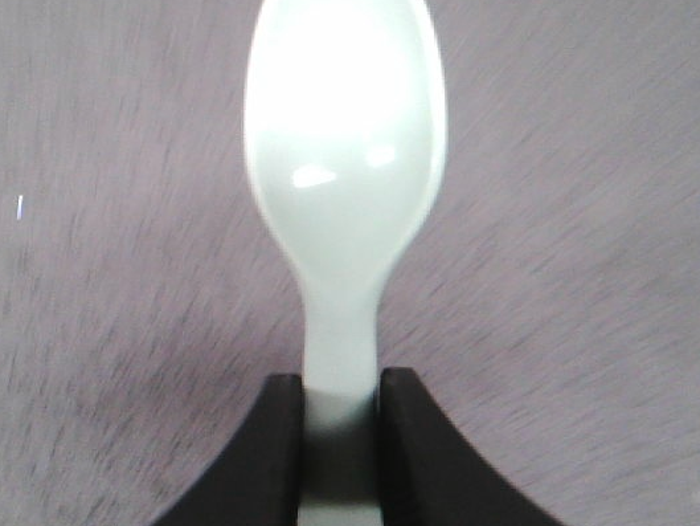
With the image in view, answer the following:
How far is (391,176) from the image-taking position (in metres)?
0.143

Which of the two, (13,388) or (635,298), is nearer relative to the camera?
(13,388)

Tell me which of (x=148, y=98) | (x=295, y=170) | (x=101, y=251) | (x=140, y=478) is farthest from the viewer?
(x=148, y=98)

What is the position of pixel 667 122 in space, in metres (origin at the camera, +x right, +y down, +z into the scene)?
(0.194, -0.086, 0.409)

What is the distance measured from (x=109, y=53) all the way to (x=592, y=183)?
11.40 inches

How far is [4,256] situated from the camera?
334mm

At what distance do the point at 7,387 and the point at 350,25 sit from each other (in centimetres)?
26.3

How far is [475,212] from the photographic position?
375 millimetres

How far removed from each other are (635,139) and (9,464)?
38.4 centimetres

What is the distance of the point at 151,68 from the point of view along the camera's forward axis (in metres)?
0.374

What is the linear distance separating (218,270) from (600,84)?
26.0 cm

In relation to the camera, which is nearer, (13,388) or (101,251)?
(13,388)

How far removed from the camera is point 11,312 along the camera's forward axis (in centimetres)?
32.7

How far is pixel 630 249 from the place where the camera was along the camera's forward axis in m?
0.381

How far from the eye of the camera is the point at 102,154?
35.6 cm

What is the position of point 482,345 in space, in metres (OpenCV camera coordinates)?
(0.071, 0.044, 0.356)

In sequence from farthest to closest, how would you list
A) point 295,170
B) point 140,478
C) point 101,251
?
point 101,251, point 140,478, point 295,170

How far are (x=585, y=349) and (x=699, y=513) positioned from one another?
9.8cm

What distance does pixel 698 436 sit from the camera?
35.6 cm

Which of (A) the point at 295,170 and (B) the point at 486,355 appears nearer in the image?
(A) the point at 295,170

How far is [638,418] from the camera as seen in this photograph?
355 millimetres

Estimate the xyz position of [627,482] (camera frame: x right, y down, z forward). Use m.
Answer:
(0.143, 0.113, 0.346)

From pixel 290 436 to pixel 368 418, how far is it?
25 mm
